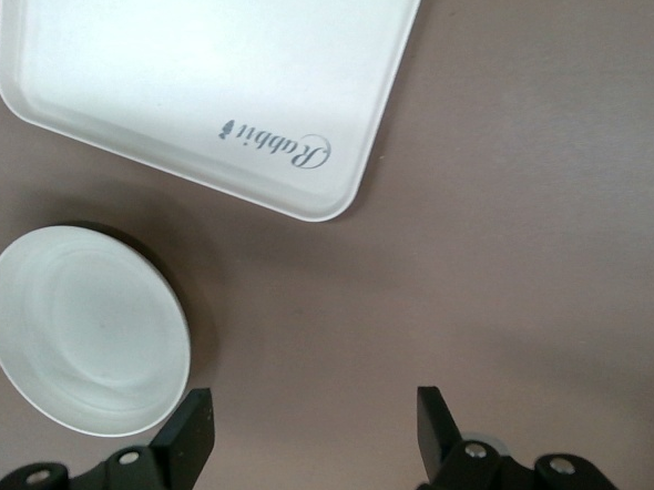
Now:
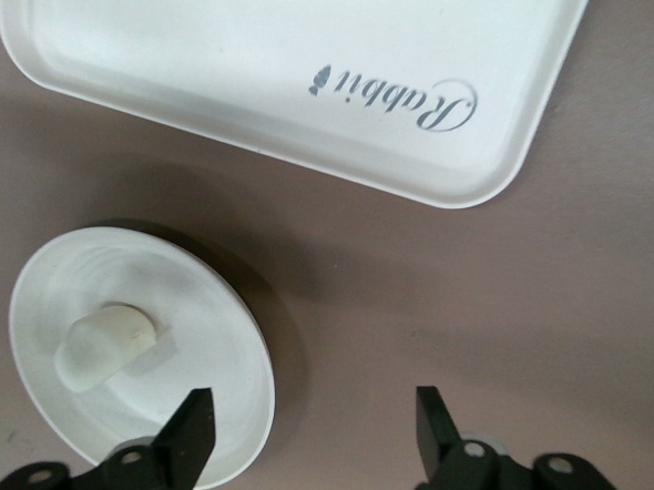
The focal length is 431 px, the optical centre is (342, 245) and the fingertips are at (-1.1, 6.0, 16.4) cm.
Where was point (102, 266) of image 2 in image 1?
[62, 257]
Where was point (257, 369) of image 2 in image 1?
[180, 340]
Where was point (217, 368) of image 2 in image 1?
[150, 339]
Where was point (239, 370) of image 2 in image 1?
[167, 341]
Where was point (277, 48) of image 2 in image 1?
[198, 106]
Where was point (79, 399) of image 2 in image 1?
[38, 365]
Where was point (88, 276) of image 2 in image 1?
[50, 264]
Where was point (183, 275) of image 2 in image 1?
[125, 266]
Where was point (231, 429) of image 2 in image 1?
[157, 387]
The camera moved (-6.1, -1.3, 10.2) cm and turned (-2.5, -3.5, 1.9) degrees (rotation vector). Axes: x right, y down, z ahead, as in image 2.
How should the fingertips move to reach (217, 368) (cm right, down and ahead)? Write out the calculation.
Same point in image 1: (150, 339)
Lens distortion: small
Without the rotation = (150, 339) rotated by (2.5, 3.5, -1.9) degrees = (185, 323)
Shift in y = 323 - 368 = -45 px
Pixels from centre = 323 - 245 = 78 px
Depth = (focal length * move down - pixels from centre * move ahead) / shift = (431 * (-1.3) - 78 * 10.2) / (-45) = (-560.3 - 795.6) / (-45) = -1355.9 / (-45) = 30.1 cm
Right of the camera = (x - centre x) * depth / focal length = (217 - 342) * 30.1 / 431 = -8.7 cm
Down from the camera = (y - centre y) * depth / focal length = (368 - 245) * 30.1 / 431 = 8.6 cm
From the fingertips = (right, down, depth) - fingertips = (-8.7, 8.6, 30.1) - (-1.1, 6.0, 16.4) = (-7.6, 2.6, 13.7) cm
Would the fingertips close on that exact spot? no
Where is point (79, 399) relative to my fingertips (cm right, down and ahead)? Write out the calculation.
Same point in image 1: (38, 365)
Lens distortion: small
Without the rotation = (38, 365) rotated by (2.5, 3.5, -1.9) degrees = (83, 350)
Shift in y = 350 - 399 = -49 px
Pixels from centre = 350 - 245 = 105 px
Depth = (focal length * move down - pixels from centre * move ahead) / shift = (431 * (-1.3) - 105 * 10.2) / (-49) = (-560.3 - 1071) / (-49) = -1631.3 / (-49) = 33.3 cm
Right of the camera ≈ -20.7 cm
Down from the camera ≈ 12.1 cm
From the fingertips = (right, down, depth) - fingertips = (-20.7, 12.1, 33.3) - (-1.1, 6.0, 16.4) = (-19.6, 6.1, 16.9) cm
Would the fingertips close on that exact spot? no
